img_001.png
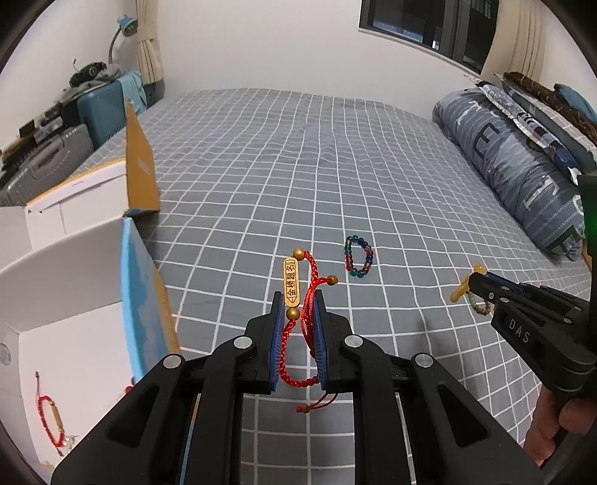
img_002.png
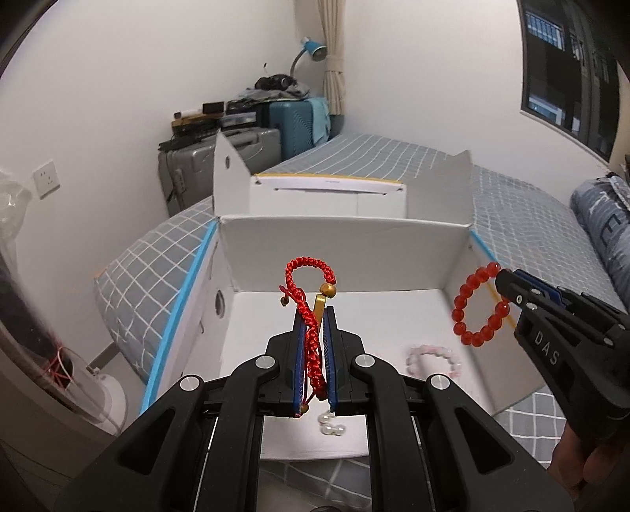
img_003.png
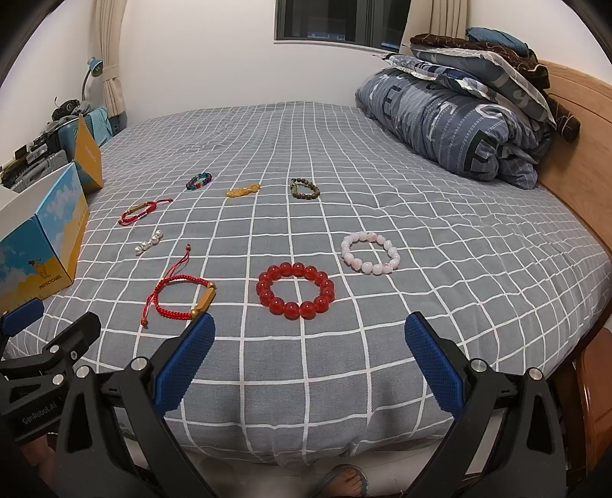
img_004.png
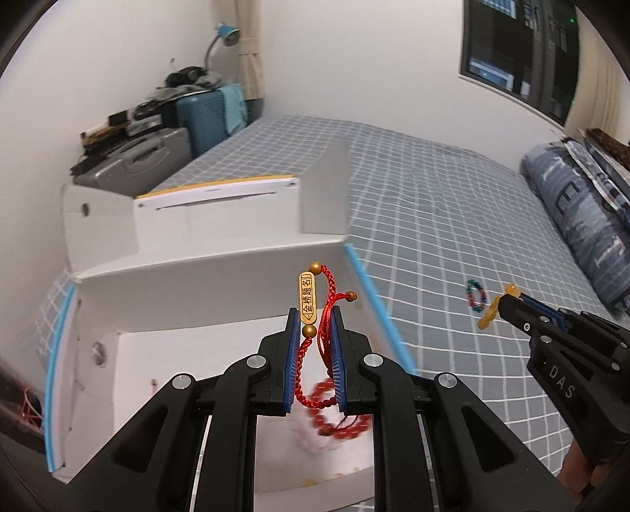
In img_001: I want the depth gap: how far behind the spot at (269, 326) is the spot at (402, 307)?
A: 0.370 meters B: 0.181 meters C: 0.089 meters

B

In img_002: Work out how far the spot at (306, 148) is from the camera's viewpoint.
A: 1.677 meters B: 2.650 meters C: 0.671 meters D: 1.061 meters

D

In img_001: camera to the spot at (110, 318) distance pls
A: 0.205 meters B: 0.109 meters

A

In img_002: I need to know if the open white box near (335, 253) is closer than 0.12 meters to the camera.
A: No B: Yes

A

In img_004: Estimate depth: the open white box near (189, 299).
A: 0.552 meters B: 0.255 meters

B

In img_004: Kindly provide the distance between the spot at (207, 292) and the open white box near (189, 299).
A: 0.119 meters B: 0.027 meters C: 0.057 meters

B

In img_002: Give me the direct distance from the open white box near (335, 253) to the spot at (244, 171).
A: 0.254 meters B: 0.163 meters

A

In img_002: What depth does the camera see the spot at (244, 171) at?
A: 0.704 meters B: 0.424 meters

B

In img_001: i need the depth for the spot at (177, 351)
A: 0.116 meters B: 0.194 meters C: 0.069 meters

B

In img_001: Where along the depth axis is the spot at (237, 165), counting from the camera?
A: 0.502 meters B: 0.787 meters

A

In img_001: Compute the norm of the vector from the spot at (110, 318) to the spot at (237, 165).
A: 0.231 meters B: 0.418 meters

B

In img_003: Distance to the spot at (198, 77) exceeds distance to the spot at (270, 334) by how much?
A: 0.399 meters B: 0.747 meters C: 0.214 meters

B

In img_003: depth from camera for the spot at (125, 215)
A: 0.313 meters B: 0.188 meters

A

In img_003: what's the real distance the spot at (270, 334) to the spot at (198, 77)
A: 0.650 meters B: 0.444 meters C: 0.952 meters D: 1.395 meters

D

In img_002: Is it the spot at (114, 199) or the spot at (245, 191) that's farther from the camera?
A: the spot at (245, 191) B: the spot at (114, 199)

B

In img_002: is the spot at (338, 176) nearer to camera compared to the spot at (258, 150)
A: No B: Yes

B

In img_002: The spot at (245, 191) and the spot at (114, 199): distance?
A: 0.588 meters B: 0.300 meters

A

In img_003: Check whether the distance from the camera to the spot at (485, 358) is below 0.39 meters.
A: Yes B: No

A

